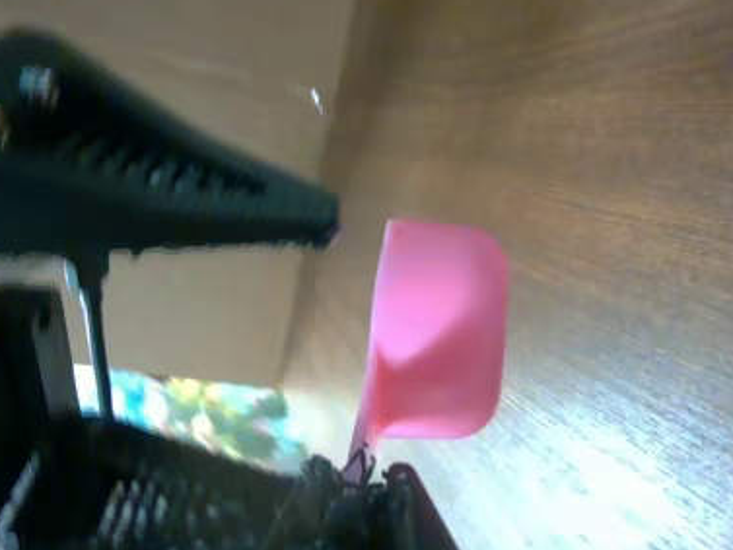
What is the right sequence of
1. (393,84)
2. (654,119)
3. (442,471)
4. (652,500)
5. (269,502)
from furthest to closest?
(393,84) → (442,471) → (654,119) → (652,500) → (269,502)

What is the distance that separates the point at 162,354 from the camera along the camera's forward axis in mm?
851

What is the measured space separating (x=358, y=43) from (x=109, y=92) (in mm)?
667

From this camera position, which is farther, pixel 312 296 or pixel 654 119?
pixel 312 296

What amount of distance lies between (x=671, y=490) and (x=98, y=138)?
224 mm

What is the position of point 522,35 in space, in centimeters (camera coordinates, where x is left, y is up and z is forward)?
(-9.7, 14.9, 38.8)

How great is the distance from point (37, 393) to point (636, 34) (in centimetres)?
28.3

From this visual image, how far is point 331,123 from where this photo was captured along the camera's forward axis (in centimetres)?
81.9

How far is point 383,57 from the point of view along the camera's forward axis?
64.9 cm

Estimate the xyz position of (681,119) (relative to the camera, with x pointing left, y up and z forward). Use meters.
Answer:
(-0.129, 0.064, 0.254)

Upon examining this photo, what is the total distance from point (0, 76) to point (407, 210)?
421 mm

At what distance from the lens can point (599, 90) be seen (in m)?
0.306

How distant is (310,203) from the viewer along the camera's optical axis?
4.88 inches

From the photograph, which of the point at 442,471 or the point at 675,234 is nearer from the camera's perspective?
the point at 675,234

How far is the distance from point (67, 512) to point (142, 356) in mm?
709

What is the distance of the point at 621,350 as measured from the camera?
0.878 ft

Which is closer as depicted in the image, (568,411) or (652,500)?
(652,500)

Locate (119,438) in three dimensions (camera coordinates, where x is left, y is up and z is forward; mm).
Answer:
(74, -49, 191)

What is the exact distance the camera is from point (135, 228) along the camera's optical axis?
0.107 meters

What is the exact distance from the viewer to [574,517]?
0.279 m

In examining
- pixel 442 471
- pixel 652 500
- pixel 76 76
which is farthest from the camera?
pixel 442 471

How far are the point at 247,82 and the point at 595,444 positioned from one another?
650mm

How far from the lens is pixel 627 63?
0.290m
